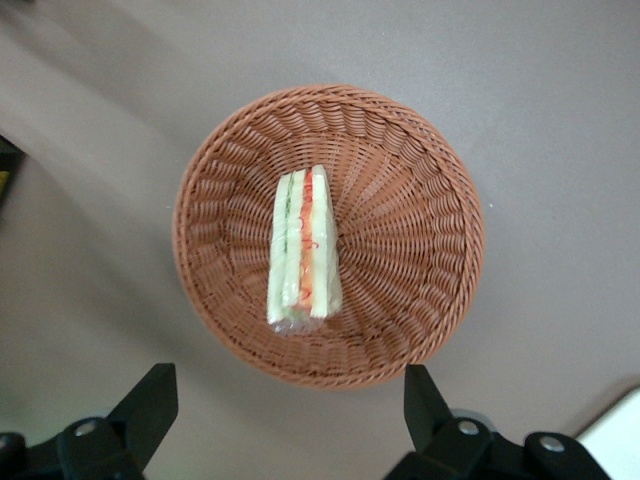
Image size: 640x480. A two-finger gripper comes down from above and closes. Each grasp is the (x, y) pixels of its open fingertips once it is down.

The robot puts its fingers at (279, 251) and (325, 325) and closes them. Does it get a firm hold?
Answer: No

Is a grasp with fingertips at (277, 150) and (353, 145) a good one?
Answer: No

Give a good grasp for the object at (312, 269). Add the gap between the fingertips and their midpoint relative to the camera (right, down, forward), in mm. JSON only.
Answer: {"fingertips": [[262, 249], [339, 241]], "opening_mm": 68, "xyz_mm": [-19, 0, 333]}

